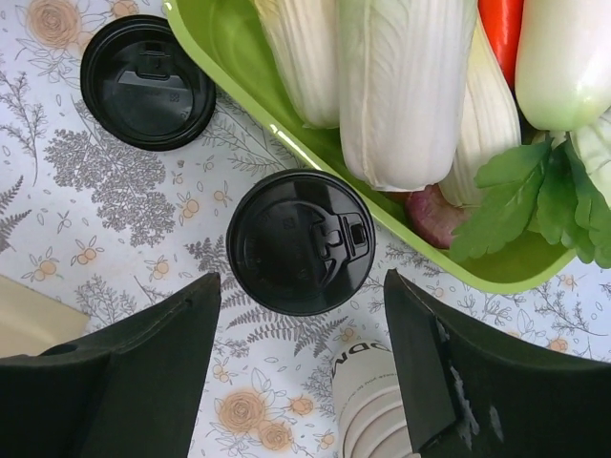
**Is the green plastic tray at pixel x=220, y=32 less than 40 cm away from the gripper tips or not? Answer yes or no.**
Yes

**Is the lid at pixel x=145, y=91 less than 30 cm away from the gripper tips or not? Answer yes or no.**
Yes

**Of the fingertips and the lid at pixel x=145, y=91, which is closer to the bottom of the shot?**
The fingertips

